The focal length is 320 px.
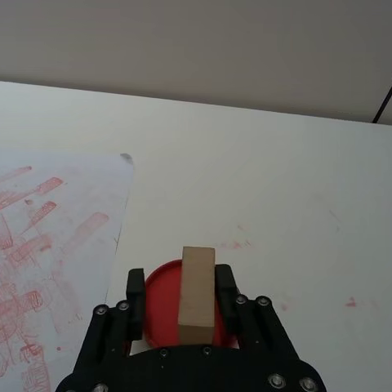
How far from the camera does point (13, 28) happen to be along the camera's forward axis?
31.4 cm

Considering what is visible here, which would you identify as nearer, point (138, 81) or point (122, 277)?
point (122, 277)

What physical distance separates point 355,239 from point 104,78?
0.952ft

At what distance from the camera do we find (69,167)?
0.844 feet

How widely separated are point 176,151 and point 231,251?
0.105 metres

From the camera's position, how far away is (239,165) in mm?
284

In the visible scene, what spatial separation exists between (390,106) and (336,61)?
0.092m

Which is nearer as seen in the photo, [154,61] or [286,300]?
[286,300]

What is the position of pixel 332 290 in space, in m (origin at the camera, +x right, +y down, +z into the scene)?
(0.091, 0.064, 0.222)

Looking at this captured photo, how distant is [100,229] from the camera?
226 mm

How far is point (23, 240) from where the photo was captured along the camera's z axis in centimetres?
21.3

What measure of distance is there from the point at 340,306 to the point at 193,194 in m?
0.129

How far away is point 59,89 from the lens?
0.325m

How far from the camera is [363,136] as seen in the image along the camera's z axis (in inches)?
12.74

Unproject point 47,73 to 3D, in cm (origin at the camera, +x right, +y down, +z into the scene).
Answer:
(-16.6, -13.8, 34.6)

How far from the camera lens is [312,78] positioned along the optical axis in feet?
1.108

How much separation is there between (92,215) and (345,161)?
0.738 feet

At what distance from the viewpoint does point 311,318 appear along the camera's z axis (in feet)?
0.693

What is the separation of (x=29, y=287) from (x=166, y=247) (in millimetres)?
92

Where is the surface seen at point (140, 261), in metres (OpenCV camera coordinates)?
(-0.038, 0.045, 0.216)

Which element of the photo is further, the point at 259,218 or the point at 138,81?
the point at 138,81
